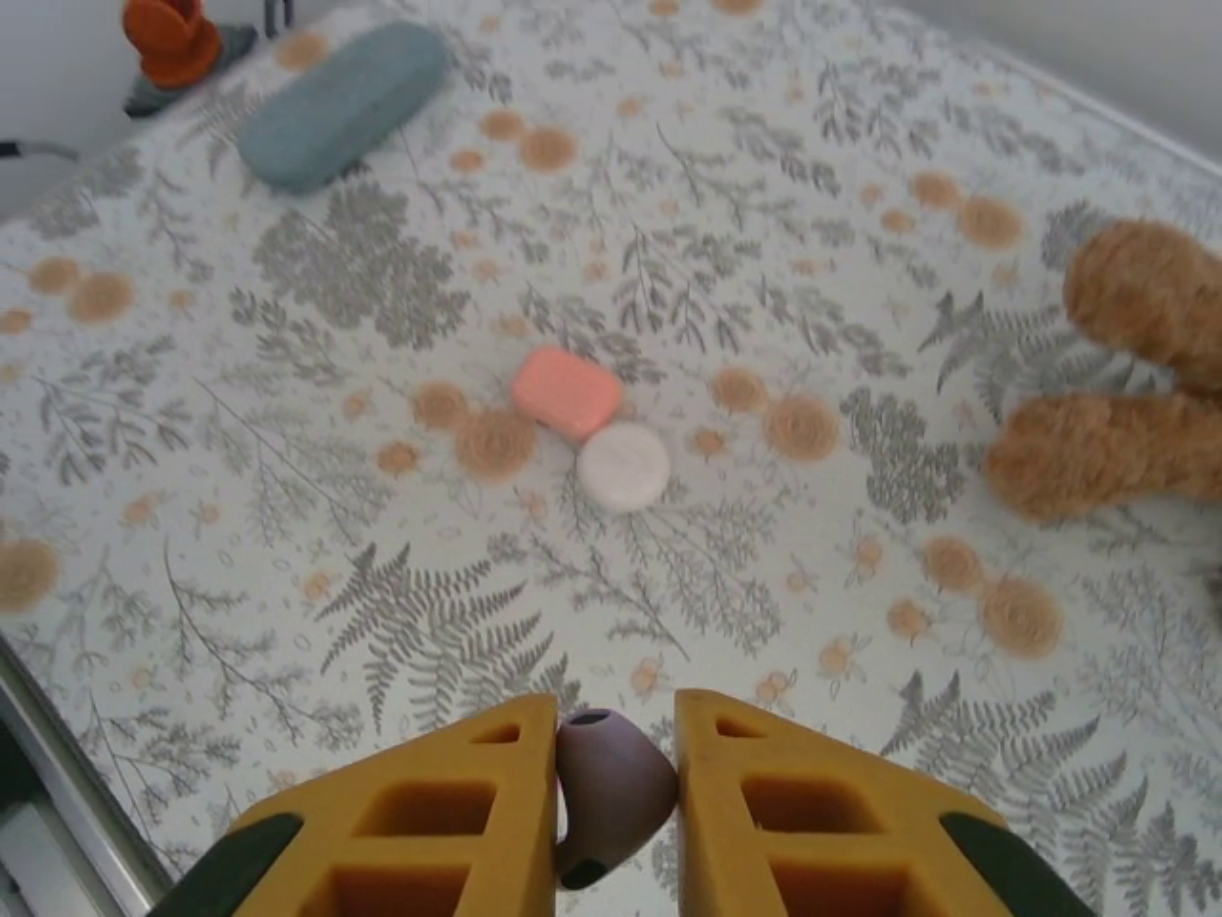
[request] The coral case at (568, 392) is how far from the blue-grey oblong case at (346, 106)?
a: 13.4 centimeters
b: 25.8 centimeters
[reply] b
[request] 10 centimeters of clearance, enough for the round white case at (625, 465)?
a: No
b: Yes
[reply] b
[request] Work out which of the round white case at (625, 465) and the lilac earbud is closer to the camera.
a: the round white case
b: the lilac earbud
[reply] b
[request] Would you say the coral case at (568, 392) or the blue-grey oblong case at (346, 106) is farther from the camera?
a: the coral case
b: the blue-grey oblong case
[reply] b
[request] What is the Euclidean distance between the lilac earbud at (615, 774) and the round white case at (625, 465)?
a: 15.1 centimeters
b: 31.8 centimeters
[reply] b
